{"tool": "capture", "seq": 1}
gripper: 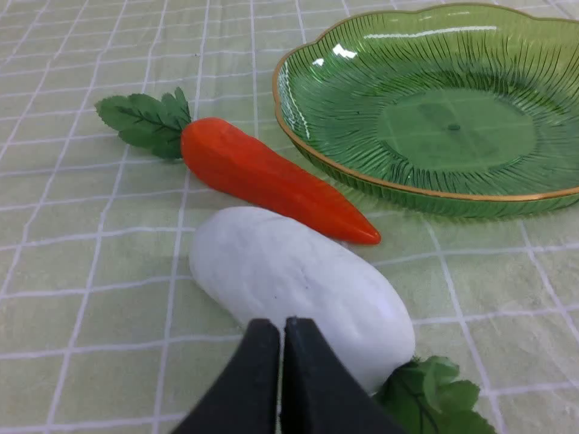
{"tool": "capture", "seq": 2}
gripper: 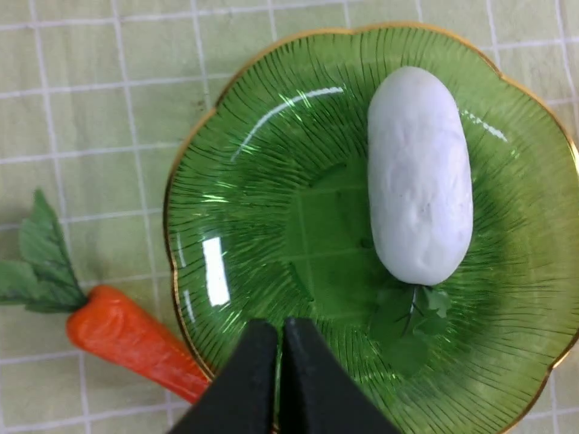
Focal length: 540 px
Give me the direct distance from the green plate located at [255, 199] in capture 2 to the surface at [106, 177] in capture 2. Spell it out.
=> Nine centimetres.
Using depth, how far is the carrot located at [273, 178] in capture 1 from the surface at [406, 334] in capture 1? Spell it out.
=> Thirteen centimetres.
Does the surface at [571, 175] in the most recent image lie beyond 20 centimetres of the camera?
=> Yes.
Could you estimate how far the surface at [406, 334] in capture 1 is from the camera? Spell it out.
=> Twenty-two centimetres.
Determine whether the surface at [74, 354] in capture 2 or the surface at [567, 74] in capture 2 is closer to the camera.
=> The surface at [74, 354] in capture 2.
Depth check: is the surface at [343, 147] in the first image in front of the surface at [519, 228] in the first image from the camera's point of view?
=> No.
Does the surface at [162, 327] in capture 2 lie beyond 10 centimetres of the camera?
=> Yes.
